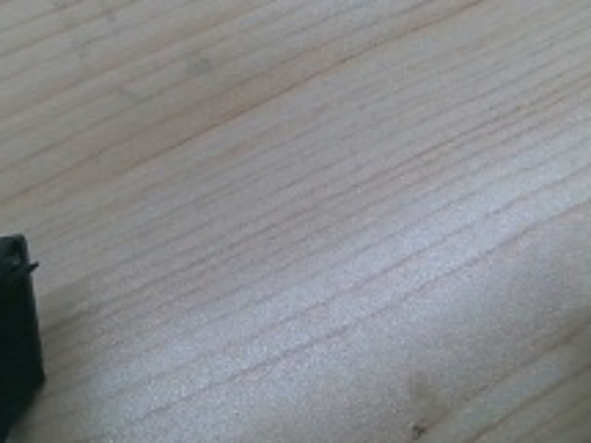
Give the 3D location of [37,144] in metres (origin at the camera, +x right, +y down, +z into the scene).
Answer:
(-0.051, -0.015, 0.115)

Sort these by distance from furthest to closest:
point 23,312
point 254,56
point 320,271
point 254,56, point 320,271, point 23,312

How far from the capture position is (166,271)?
10.5cm

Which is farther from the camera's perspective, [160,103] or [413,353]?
[160,103]

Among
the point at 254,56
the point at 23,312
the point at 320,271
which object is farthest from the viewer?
the point at 254,56

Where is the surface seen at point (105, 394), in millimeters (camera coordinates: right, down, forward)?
(-31, 28, 95)

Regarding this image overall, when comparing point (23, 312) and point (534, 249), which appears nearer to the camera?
point (23, 312)

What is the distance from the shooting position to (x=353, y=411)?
0.313 feet

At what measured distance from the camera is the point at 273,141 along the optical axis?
11.7cm

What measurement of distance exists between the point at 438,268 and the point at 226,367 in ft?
0.13

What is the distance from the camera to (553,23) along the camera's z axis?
133 mm

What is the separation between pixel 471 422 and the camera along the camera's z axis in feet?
0.31

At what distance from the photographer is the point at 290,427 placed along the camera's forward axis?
94 millimetres

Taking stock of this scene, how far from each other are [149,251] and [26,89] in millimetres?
47

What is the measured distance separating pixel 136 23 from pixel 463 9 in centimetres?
7.2

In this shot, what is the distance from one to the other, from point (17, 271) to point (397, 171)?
69mm

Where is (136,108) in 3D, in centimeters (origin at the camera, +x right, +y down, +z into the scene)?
(-3.3, -2.3, 12.0)

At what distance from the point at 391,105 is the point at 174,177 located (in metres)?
0.05

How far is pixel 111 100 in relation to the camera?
0.12 meters

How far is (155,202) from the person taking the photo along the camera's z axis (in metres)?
0.11

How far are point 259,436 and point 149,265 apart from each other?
35 millimetres

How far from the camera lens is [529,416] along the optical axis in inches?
3.77
